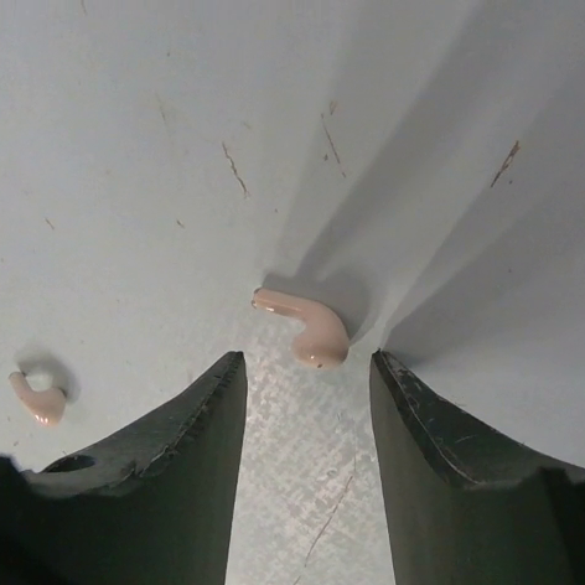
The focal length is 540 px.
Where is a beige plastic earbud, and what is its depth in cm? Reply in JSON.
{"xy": [322, 341], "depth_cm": 14.6}
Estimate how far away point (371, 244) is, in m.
0.135
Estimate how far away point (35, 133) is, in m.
0.163
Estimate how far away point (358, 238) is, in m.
0.135
